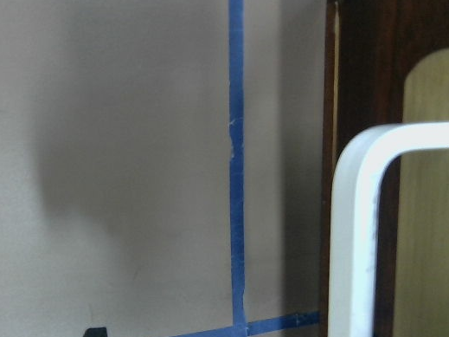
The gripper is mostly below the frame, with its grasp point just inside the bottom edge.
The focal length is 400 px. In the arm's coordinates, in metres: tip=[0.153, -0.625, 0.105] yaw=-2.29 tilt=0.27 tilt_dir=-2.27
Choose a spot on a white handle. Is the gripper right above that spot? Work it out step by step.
White handle: at (354, 261)
Spot straight below the gripper: (168, 262)
Offset right in the image ≈ 0.040 m
Offset up in the image ≈ 0.034 m
Image right, in the arm's axes = (cos(yaw), sin(yaw)) = (cos(-2.29), sin(-2.29)) = (-0.659, -0.752)
Image up, in the arm's axes = (-sin(yaw), cos(yaw)) = (0.752, -0.659)
Move = offset right × image right + offset up × image up = 0.040 × (-0.659, -0.752) + 0.034 × (0.752, -0.659) = (-0.001, -0.052) m
Goal = tip + move = (0.153, -0.625) + (-0.001, -0.052) = (0.152, -0.677) m
Length of the move = √((-0.001)² + (-0.052)²) = 0.052 m
Lined up (within 0.02 m)? 0.052 ≥ 0.02, so no
